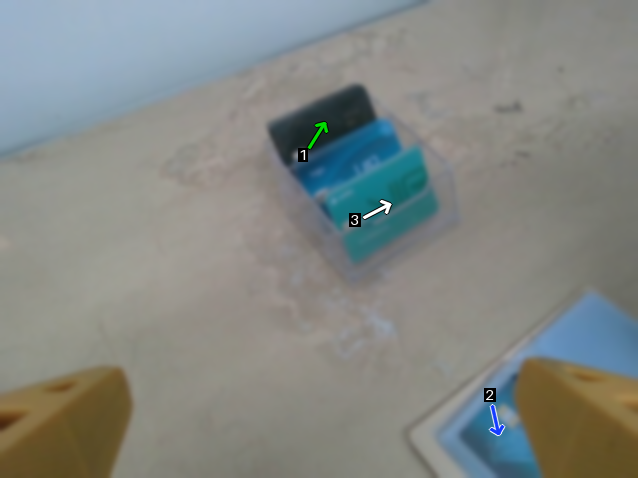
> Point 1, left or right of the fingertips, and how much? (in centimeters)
Right: 0.5 centimetres.
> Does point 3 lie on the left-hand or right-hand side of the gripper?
Right.
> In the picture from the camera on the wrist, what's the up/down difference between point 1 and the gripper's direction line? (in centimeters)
Up: 1.8 centimetres.
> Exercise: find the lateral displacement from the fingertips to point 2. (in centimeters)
Right: 9.6 centimetres.
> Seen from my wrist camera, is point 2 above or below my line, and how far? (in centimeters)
Down: 11.1 centimetres.
